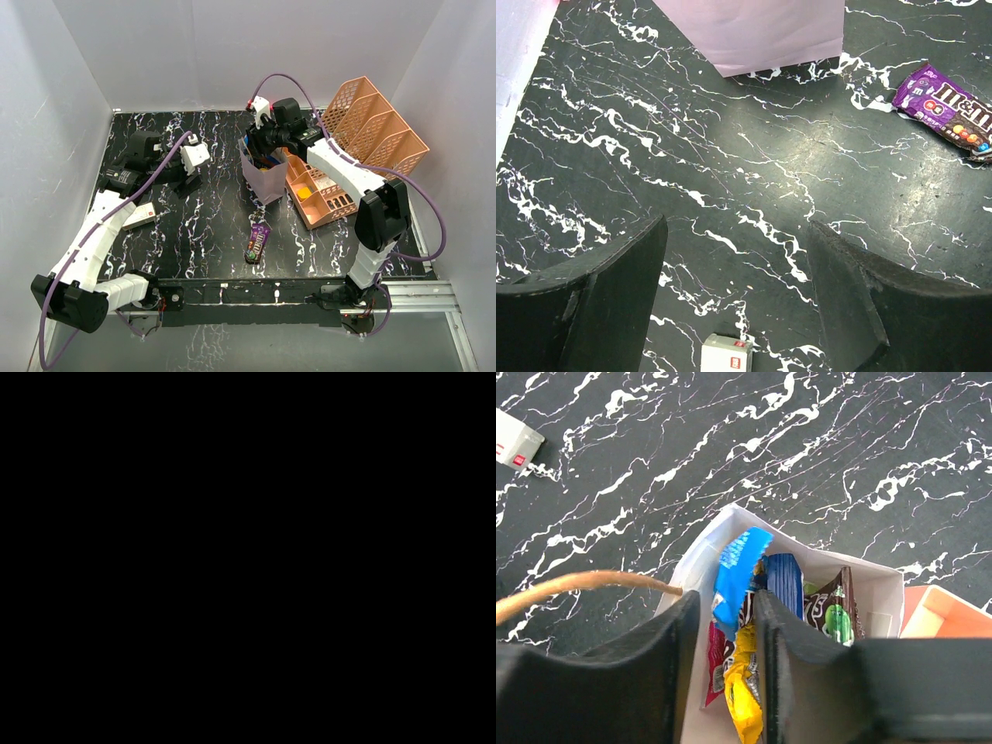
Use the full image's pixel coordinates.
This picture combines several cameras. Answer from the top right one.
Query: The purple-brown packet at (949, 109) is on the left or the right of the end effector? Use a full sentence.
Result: Aligning the TCP with the purple-brown packet at (949, 109) requires a shift to the right.
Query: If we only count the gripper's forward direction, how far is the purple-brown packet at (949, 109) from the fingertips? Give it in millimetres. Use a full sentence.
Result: Depth-wise, along the approach, the purple-brown packet at (949, 109) lies in front of the fingers by 179 millimetres.
